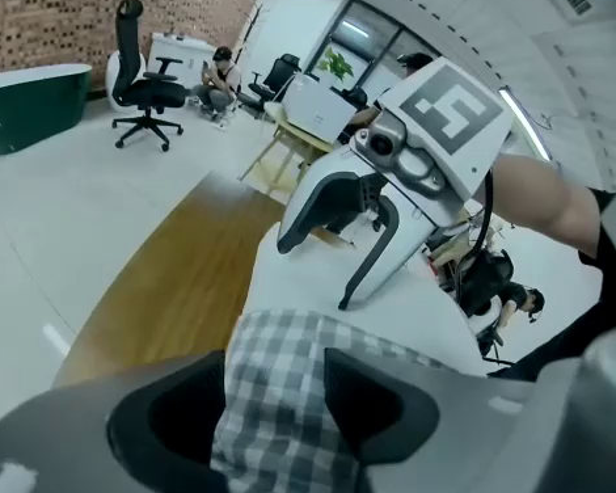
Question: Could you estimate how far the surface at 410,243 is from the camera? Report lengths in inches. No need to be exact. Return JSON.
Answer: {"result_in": 5}

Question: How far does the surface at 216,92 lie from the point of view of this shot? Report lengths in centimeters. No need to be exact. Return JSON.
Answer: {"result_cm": 199}

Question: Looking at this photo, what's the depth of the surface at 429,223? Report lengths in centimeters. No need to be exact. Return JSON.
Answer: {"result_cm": 14}

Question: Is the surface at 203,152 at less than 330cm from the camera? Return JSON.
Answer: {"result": true}

